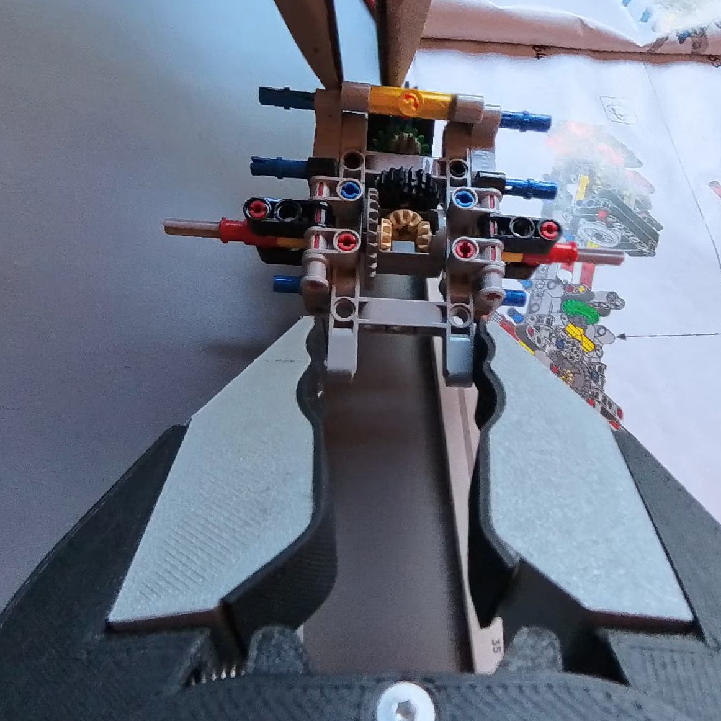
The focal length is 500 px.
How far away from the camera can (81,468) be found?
0.524ft

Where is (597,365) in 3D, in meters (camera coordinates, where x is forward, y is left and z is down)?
(0.178, -0.089, 0.002)

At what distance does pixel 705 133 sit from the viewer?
225 millimetres

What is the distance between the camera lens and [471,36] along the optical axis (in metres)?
0.232

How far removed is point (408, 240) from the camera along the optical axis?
5.84 inches

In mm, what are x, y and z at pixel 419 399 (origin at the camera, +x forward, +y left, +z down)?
(173, -22, 14)

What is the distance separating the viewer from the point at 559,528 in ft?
0.234

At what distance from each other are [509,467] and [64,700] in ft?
0.215

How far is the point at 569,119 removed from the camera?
0.221 meters

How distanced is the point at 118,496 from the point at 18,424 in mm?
105

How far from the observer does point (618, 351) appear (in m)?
0.180

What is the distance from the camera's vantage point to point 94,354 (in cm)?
17.4

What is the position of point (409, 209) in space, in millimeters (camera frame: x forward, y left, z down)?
(150, -16, -45)

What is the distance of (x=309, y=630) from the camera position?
0.145 metres
